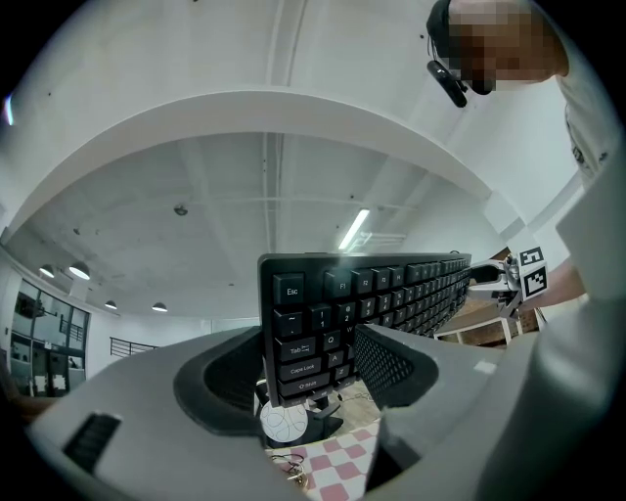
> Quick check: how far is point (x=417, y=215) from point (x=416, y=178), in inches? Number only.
37.8
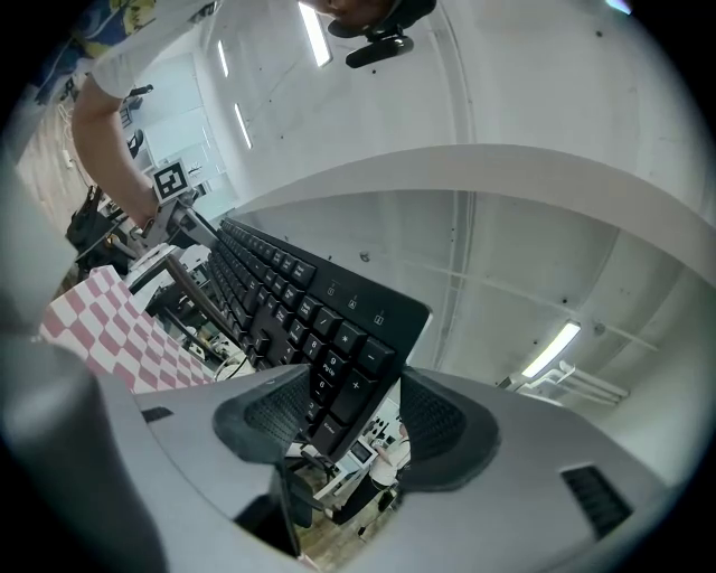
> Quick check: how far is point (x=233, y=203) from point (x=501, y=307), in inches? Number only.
277.8
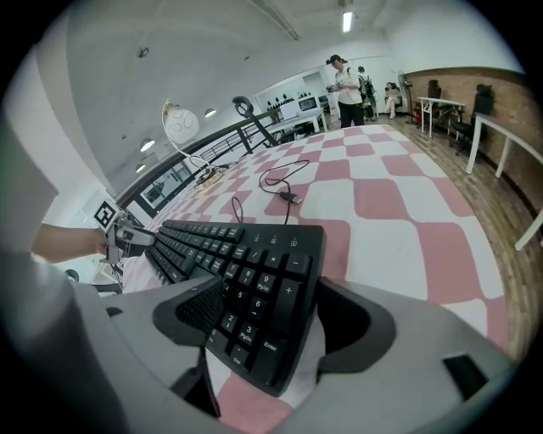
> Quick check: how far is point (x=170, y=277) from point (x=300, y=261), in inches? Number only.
7.5
